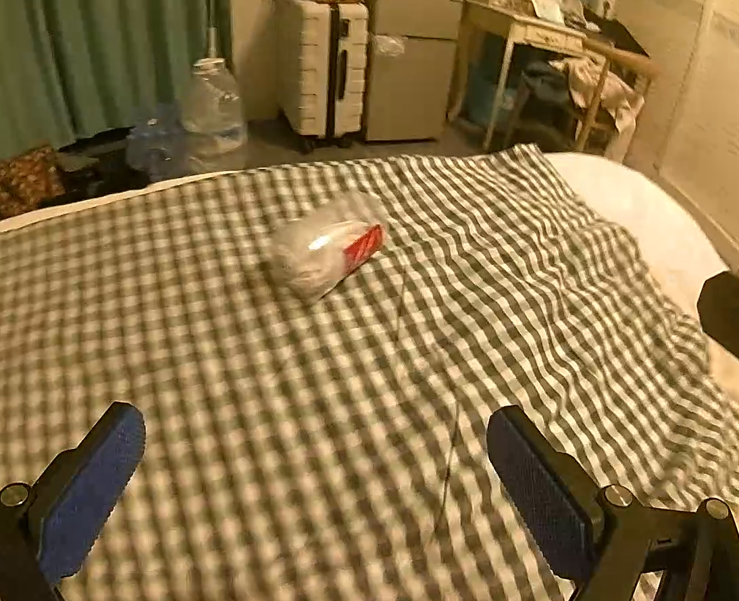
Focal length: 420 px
**Does the spot at (614,182) appear closer to the camera than the spot at (535,62) in this picture?**
Yep

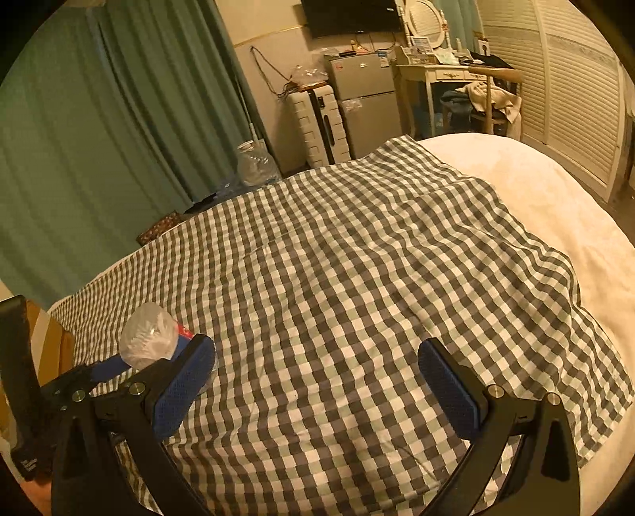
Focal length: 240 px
**Does the spot at (324,196) appear closer to the camera than the spot at (270,84) in this picture?**
Yep

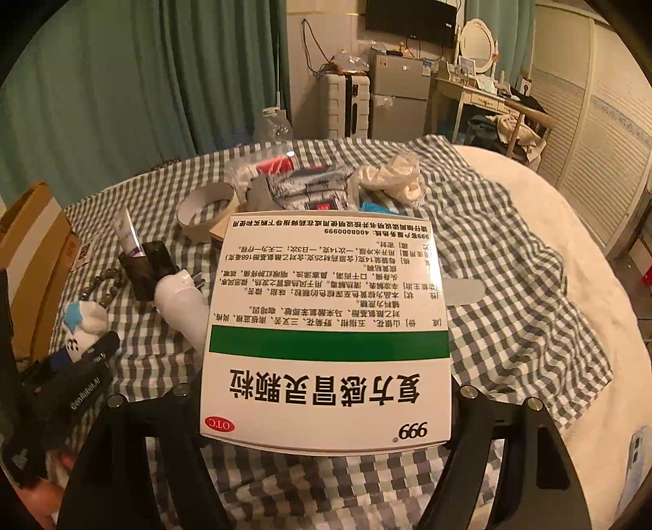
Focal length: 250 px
**Does the spot at (223,80) appear closer to the camera than the spot at (225,358) in this picture?**
Nope

